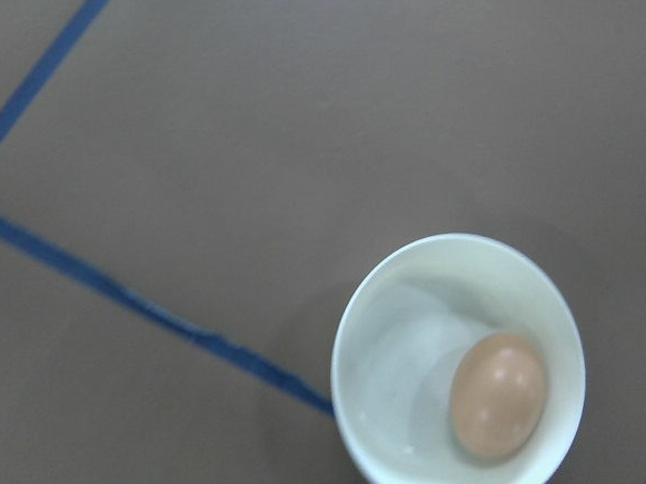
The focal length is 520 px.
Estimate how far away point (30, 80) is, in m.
0.267
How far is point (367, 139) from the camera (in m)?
0.282
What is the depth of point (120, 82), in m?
0.273
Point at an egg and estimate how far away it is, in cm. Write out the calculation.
Pixel: (497, 395)
Opposite edges: (485, 459), (510, 334)
Size in pixels = sqrt((510 - 485)**2 + (459 - 334)**2) = 127 px
True size ~ 6.0 cm
Distance from the camera = focal length * true size / size in pixels = 520 * 6.0 / 127 = 24.6 cm
